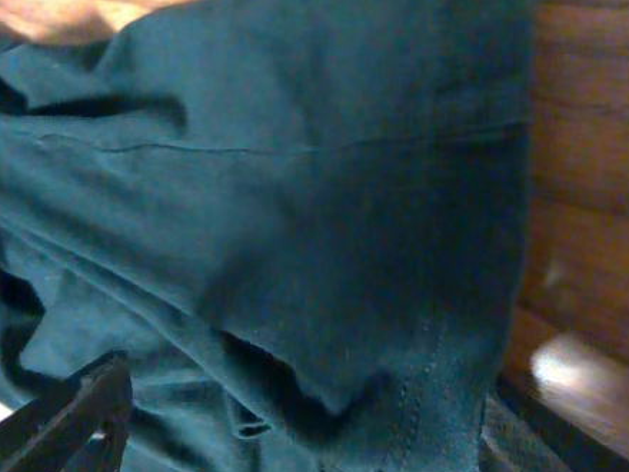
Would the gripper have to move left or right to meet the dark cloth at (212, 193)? left
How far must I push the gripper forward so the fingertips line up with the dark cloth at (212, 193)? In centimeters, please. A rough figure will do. 4
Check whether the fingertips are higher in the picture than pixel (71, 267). no
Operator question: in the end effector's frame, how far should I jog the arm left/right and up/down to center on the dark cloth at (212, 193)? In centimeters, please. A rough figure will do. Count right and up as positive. [-2, 3]
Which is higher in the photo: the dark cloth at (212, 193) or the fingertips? the dark cloth at (212, 193)
